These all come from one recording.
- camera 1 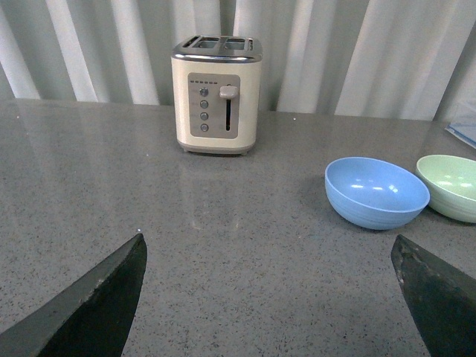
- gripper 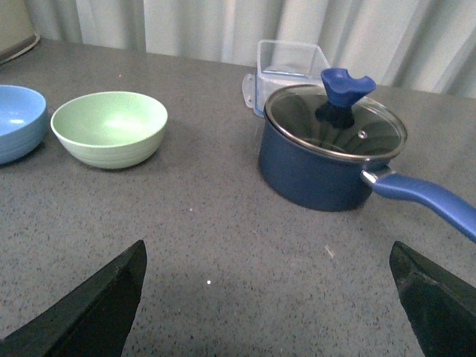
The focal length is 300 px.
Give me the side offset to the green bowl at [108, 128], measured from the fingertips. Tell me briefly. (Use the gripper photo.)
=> For the green bowl at [108, 128]: 192 millimeters left.
